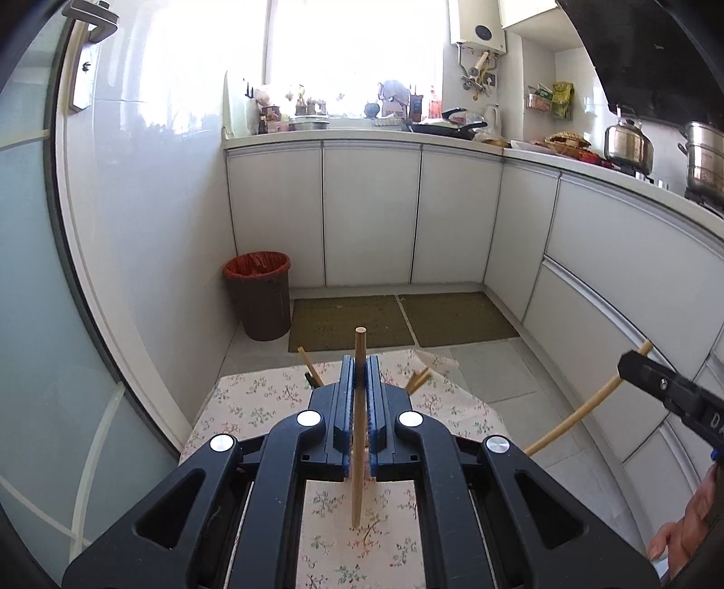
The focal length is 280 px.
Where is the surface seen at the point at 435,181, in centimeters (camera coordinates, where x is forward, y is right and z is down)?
(107.9, 30.9, -48.2)

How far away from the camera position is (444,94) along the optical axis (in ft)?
4.320

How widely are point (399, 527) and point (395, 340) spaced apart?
813 mm

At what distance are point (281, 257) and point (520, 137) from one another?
1.425 m

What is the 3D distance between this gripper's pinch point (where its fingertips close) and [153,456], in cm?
47.2

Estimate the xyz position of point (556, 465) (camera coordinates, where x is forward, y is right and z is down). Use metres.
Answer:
(0.560, 0.576, 0.499)

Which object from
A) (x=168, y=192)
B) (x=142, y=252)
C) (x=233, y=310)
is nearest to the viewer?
(x=142, y=252)

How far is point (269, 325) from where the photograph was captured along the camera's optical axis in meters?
1.042

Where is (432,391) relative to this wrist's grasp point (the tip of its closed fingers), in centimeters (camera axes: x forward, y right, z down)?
(41.6, 14.8, 16.3)

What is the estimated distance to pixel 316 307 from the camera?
128.4 centimetres

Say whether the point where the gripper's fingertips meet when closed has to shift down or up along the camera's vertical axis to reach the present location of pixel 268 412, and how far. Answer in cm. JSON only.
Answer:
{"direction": "down", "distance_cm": 19.0}

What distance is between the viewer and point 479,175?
1075 mm

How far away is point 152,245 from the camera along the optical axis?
522 millimetres

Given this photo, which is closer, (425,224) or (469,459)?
(469,459)

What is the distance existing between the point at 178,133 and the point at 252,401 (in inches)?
28.73

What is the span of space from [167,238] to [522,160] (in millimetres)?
1276

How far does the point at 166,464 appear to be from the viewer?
0.351 metres

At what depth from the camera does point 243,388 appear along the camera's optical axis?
53.1 cm

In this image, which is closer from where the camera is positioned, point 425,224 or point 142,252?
point 142,252

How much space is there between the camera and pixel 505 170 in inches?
40.99

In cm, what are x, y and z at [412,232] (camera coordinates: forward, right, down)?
(119.0, 21.8, -28.0)

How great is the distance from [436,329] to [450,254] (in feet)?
1.210

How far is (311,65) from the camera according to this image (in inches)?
49.04

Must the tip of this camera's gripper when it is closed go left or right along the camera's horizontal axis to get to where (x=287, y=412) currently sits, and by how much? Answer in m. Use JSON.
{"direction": "left", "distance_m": 0.142}

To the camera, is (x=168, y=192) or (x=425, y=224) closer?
(x=168, y=192)

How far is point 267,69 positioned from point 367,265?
54.49 inches

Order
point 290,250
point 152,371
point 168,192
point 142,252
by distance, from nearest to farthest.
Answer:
point 152,371 < point 142,252 < point 168,192 < point 290,250
